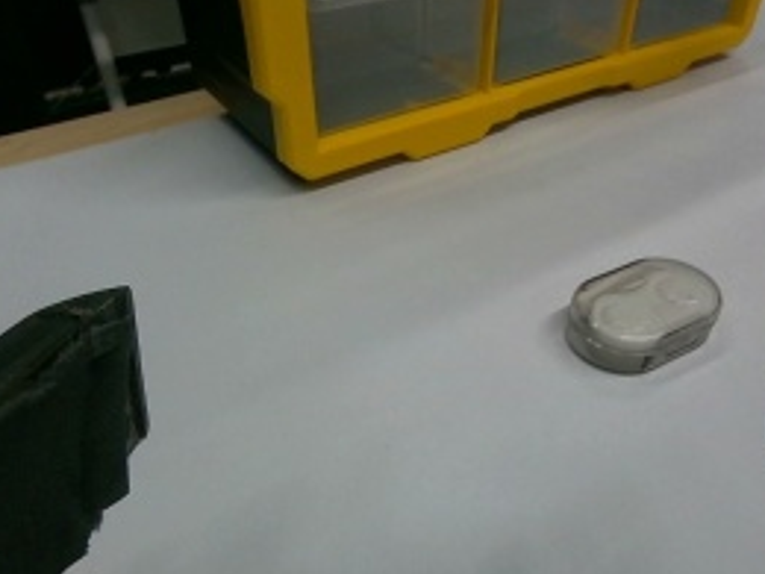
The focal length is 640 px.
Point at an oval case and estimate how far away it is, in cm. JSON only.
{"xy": [645, 316], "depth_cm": 24.4}
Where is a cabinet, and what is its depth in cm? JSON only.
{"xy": [481, 39], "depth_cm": 36.8}
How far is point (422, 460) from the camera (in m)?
0.214
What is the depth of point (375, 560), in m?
0.187
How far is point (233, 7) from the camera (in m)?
0.320
